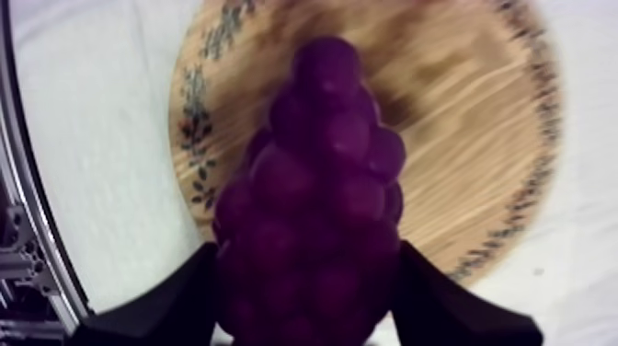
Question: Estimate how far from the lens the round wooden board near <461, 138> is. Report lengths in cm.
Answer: 24.7 cm.

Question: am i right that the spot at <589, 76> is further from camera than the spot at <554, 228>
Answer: No.

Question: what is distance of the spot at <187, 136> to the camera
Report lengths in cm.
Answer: 23.1 cm.

